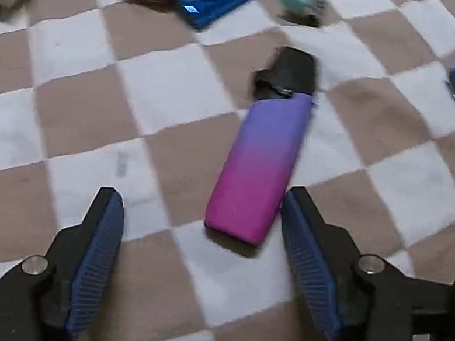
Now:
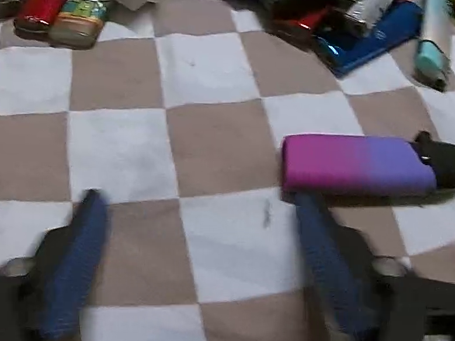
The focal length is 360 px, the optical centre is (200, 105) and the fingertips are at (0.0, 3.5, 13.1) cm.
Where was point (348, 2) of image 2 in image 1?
out of view
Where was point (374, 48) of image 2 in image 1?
out of view
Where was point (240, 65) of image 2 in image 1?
[100, 36]
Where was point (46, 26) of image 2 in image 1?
out of view
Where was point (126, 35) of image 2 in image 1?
[5, 30]
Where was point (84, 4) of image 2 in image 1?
out of view
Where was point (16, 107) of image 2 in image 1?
out of view
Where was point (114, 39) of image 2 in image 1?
out of view
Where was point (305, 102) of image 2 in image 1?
[158, 59]
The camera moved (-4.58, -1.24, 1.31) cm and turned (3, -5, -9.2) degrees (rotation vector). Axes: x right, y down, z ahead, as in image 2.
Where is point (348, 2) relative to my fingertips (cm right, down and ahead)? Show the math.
Same point in image 1: out of view, so can't triangulate
Depth by eye ≈ 16.1 cm
Right of the camera ≈ 7.3 cm
Down from the camera ≈ -5.1 cm
Offset = (right, down, depth) - fingertips = (7.3, -5.1, 16.1) - (0.0, 3.5, 13.1) = (7.3, -8.6, 3.0) cm
If I closed now, would that point be between the fingertips? no
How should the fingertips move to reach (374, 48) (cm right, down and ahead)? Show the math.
Same point in image 1: out of view, so can't triangulate
Depth by eye ≈ 16.1 cm
Right of the camera ≈ 8.6 cm
Down from the camera ≈ -2.8 cm
Offset = (right, down, depth) - fingertips = (8.6, -2.8, 16.1) - (0.0, 3.5, 13.1) = (8.6, -6.3, 3.0) cm
If I closed now, would that point be between the fingertips? no
